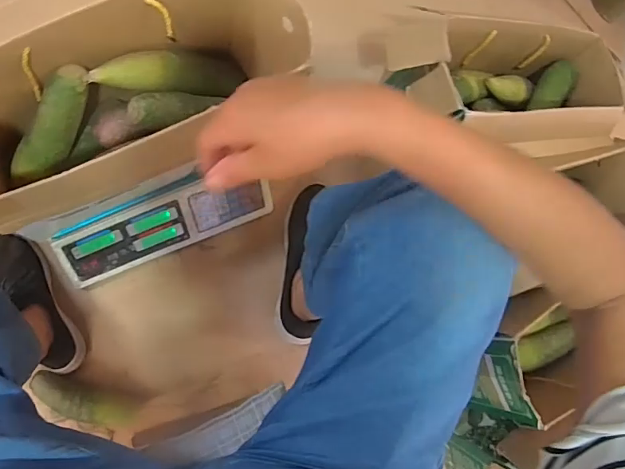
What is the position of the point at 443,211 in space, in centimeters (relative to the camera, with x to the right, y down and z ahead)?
(9.5, -1.7, 34.5)

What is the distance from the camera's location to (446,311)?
0.349 meters

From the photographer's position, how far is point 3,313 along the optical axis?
495 millimetres

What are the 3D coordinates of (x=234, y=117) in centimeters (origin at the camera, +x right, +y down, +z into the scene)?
(-4.6, -7.2, 29.5)

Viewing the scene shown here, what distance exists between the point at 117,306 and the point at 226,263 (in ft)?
0.602

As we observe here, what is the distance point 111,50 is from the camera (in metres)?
0.485

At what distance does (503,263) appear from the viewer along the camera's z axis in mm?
351

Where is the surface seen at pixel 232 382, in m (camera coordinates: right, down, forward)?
(-0.123, 0.236, 0.750)

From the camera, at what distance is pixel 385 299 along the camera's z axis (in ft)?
1.244

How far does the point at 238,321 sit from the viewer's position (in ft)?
2.497

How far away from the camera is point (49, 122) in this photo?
48.5 cm

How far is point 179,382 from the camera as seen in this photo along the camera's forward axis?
28.39 inches

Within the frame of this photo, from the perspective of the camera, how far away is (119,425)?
0.679 metres
